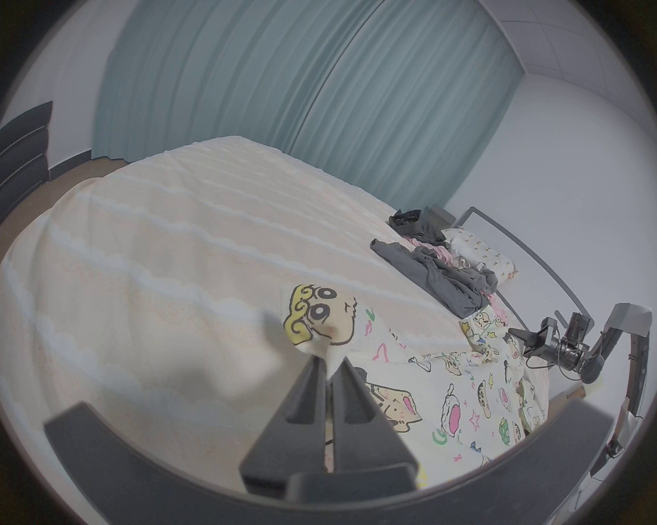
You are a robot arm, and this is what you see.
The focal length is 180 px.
For this image, determine the depth of the point at (209, 392).
~7.4 cm
am i right that the point at (329, 158) is further from camera than the point at (429, 297)
Return a boolean.
true
How long would a straight line from the point at (429, 297) to the point at (272, 308) be?
~31.0 cm
Please tell me the depth of the point at (405, 152) as seen from the camera.
~126.2 cm
